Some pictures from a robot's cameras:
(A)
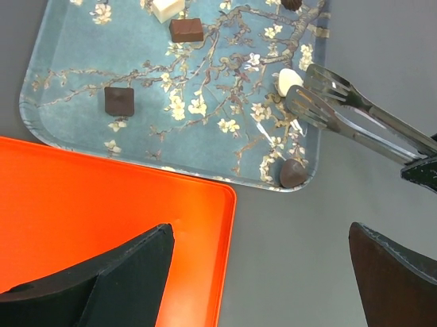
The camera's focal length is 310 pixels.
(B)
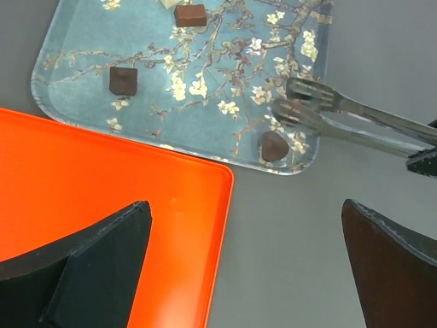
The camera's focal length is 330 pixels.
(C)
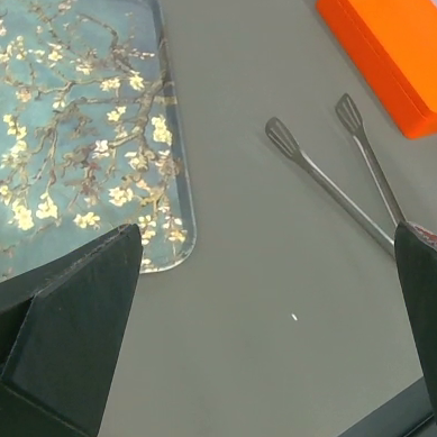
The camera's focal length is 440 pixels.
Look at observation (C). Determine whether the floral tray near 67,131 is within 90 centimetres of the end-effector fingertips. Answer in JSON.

{"value": true}

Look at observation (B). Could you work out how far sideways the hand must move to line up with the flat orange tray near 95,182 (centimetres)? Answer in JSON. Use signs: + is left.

{"left_cm": 14.7}

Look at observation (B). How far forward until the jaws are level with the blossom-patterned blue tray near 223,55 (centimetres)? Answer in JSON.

{"value_cm": 27.1}

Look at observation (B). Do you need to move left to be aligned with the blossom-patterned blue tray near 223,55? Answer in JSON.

{"value": true}

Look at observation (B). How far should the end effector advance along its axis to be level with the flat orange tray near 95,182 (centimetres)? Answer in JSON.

{"value_cm": 11.4}

